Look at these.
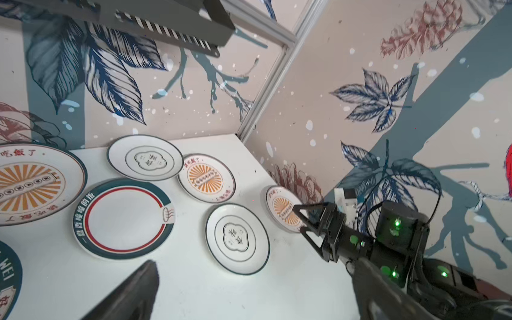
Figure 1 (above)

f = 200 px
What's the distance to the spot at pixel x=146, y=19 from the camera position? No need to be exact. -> 0.26 m
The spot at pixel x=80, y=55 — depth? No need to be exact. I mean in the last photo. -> 0.38 m
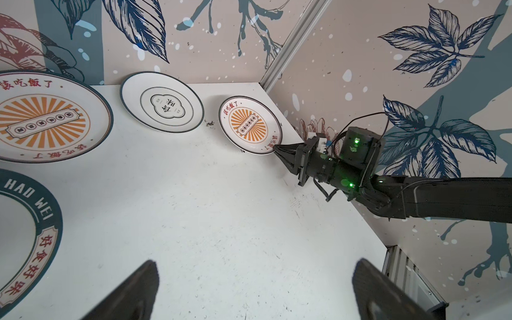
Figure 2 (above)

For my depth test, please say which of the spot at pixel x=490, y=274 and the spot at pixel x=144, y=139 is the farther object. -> The spot at pixel x=490, y=274
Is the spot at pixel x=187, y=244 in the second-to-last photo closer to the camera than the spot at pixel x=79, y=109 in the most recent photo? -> No
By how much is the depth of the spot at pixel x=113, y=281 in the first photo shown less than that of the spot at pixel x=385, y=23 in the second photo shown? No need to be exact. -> 0.20 m
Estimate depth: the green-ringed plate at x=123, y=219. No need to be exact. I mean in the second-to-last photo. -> 0.42 m
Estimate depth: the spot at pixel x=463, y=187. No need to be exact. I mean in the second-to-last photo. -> 0.51 m
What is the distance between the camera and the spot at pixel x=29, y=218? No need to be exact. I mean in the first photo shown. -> 0.34 m
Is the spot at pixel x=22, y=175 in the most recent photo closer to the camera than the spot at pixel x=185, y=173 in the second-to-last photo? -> Yes
